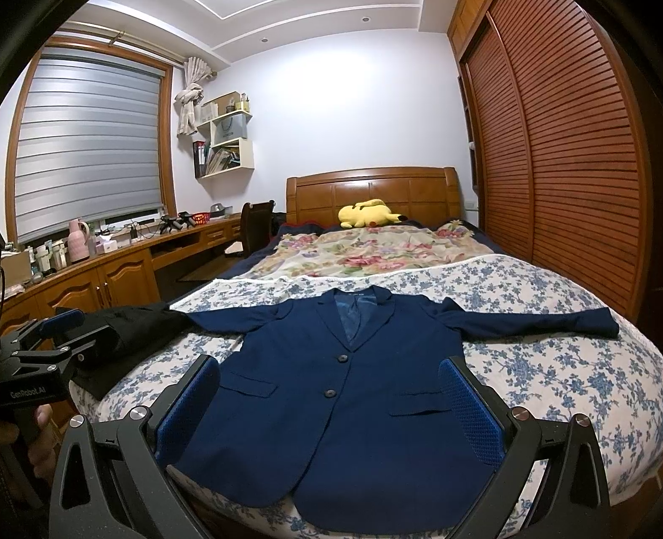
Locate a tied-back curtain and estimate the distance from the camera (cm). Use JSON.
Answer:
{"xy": [190, 102], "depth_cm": 158.5}

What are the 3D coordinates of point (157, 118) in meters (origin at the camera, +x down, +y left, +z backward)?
(-1.179, 1.312, -1.476)

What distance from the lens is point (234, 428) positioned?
0.255 metres

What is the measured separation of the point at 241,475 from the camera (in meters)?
0.188

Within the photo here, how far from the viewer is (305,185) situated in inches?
84.88

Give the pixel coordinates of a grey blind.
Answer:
[87, 148]

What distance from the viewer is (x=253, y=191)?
7.668ft

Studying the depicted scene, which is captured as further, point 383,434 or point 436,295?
point 436,295

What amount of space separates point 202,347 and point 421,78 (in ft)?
7.691

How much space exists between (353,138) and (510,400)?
217.8 centimetres

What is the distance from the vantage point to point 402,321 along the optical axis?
498mm

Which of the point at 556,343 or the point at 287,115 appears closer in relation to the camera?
the point at 556,343

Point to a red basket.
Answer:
(199, 218)

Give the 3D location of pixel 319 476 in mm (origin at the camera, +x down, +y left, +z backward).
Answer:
(190, 11, -192)

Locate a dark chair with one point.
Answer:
(255, 228)

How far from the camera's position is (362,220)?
192.1 cm

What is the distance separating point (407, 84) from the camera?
175.4cm

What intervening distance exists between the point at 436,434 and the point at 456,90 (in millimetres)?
2336

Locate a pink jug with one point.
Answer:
[78,241]

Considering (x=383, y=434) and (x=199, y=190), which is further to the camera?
(x=199, y=190)

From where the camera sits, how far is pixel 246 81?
2.024 meters

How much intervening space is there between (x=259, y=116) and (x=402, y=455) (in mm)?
2616
